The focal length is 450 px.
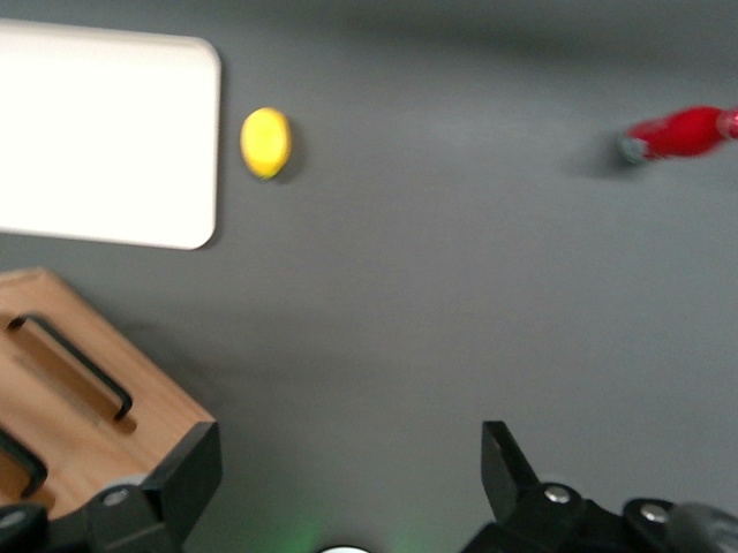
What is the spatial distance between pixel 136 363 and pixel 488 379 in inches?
20.07

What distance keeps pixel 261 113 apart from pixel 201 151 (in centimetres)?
10.6

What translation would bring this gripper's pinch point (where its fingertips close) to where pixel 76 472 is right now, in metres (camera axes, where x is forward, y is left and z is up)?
(0.291, 0.292, -0.146)

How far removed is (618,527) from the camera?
0.09 metres

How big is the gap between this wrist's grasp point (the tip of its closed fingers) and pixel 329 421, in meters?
0.54

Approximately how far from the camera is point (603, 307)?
619 millimetres

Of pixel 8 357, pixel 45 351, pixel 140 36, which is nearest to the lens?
pixel 8 357

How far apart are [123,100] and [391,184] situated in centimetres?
37.2

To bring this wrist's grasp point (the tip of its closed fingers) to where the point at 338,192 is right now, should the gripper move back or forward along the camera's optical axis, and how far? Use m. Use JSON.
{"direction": "forward", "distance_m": 0.446}

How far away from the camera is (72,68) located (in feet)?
1.90

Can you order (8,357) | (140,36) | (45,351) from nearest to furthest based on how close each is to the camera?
(8,357), (45,351), (140,36)

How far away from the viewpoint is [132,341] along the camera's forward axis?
2.141 feet

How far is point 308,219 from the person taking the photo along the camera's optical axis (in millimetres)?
609

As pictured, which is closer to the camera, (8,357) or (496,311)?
(8,357)

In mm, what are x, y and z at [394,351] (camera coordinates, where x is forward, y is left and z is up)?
(641, -30, -108)

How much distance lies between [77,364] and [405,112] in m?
0.53

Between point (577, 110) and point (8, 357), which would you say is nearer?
point (8, 357)

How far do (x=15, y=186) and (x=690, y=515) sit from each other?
30.92 inches

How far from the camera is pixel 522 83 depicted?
567 millimetres

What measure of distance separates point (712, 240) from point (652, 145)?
0.610ft

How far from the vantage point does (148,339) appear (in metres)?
0.65

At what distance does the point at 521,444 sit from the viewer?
66.2cm

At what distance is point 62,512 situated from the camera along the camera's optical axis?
0.41m

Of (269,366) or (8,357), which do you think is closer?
(8,357)

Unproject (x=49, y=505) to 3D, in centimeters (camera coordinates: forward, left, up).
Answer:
(40.7, 30.0, -21.1)

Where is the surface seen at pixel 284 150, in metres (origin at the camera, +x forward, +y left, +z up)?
(0.558, 0.113, 0.160)

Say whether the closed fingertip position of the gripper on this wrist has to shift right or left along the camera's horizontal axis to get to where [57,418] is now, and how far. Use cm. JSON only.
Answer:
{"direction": "left", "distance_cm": 33.3}
